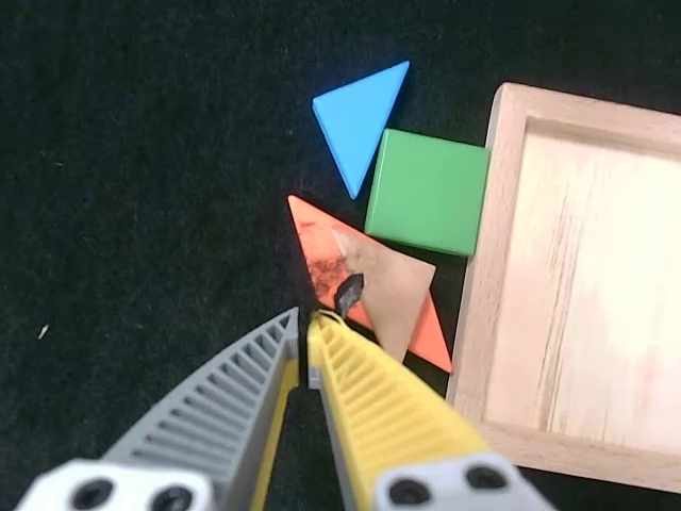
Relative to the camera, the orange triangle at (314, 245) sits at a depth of 0.147 m.
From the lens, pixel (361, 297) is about 0.141 m away.
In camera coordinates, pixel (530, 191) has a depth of 0.159 m.
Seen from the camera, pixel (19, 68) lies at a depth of 0.157 m.
